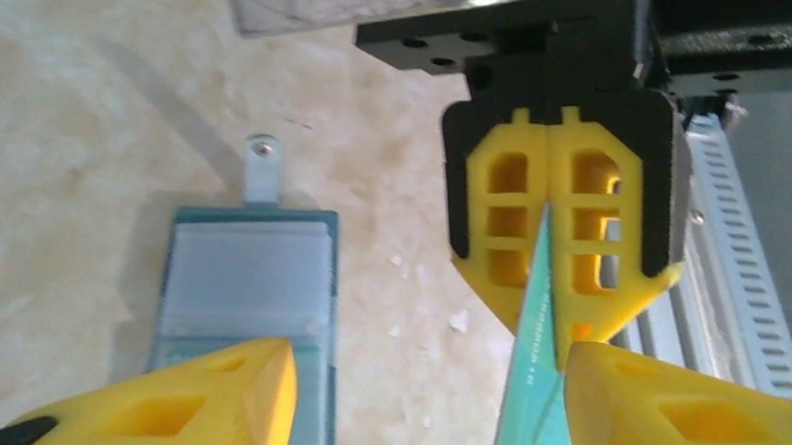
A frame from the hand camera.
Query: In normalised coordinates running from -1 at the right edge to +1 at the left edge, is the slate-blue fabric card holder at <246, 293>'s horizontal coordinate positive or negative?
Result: positive
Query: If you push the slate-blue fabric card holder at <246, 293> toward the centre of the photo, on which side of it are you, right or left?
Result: left
